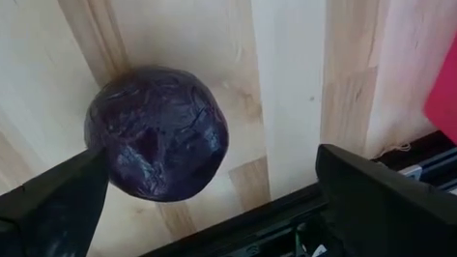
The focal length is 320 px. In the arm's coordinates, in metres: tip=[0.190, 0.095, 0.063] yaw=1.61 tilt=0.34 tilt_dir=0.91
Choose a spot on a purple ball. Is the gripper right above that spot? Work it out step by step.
Purple ball: at (157, 131)
Going straight down, the gripper lands at: (195, 118)
Error right in the image ≈ -0.016 m
Error up in the image ≈ -0.002 m
Image right, in the arm's axes = (cos(yaw), sin(yaw)) = (cos(1.61), sin(1.61)) = (-0.039, 0.999)
Image up, in the arm's axes = (-sin(yaw), cos(yaw)) = (-0.999, -0.039)
Move = error right × image right + error up × image up = -0.016 × (-0.039, 0.999) + (-0.002) × (-0.999, -0.039) = (0.003, -0.016) m
New position = tip + move = (0.190, 0.095) + (0.003, -0.016) = (0.193, 0.079) m
Length of the move = √(0.003² + (-0.016)²) = 0.016 m
Lined up (within 0.02 m)? 0.016 < 0.02, so yes
